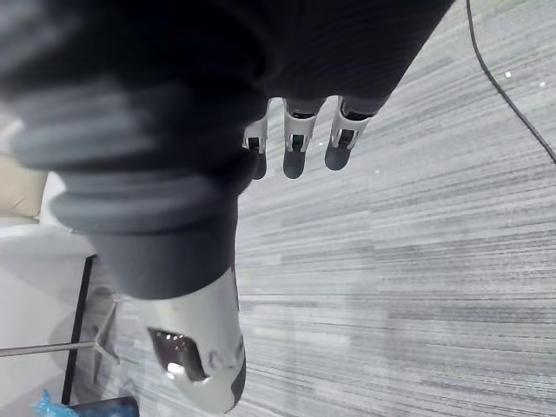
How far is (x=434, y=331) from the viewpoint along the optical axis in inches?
20.49

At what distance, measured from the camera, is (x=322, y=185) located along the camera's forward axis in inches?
29.98

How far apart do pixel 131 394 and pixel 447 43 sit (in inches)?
70.27

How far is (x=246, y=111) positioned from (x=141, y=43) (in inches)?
0.84

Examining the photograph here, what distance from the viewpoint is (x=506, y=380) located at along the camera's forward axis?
17.26 inches

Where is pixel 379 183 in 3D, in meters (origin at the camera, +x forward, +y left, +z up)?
(0.650, -0.261, 0.082)

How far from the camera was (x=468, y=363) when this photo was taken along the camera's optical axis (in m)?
0.48

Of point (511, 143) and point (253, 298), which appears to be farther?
point (253, 298)

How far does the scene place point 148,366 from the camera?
120.2 cm

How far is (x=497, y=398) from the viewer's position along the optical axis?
1.446 feet

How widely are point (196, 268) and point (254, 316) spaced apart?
83.5 cm

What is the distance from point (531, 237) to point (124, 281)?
24.84 inches

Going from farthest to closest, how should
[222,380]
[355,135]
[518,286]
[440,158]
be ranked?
[440,158] > [518,286] > [355,135] > [222,380]

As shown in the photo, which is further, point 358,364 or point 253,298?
point 253,298

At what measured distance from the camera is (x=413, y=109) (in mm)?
632

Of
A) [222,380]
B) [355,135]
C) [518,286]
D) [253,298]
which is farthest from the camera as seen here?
[253,298]

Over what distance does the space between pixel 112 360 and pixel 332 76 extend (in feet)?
6.05

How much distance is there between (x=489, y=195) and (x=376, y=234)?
0.738ft

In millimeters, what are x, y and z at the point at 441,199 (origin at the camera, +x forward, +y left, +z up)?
(558, -356, 37)

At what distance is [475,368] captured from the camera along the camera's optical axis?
469mm

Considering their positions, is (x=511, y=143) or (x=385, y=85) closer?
(x=385, y=85)

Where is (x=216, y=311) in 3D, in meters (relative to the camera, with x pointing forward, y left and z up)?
(0.069, 0.015, -0.025)

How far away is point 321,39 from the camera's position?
5.8cm
